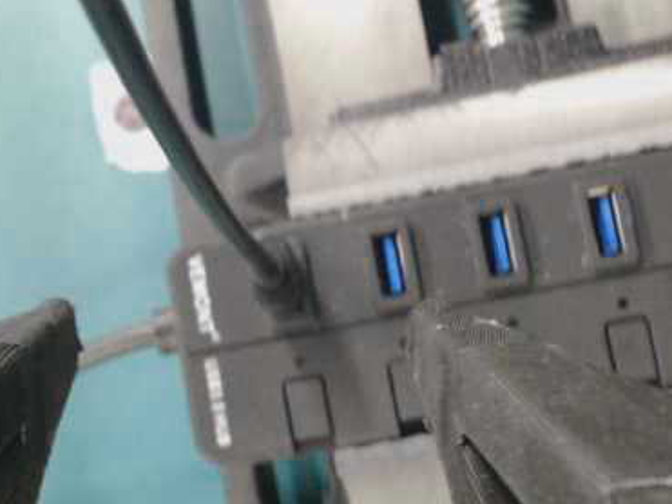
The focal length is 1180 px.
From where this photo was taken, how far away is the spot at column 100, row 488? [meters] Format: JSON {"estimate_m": 0.284}
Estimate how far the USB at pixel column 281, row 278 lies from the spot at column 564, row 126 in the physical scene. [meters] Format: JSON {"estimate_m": 0.065}
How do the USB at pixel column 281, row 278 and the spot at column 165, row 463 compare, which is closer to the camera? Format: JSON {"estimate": "USB at pixel column 281, row 278"}
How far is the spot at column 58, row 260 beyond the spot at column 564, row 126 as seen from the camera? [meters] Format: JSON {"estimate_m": 0.058}
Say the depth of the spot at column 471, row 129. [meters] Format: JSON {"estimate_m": 0.235}
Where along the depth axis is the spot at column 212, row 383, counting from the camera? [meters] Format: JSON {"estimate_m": 0.230}
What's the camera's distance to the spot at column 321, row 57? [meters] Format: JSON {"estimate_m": 0.266}
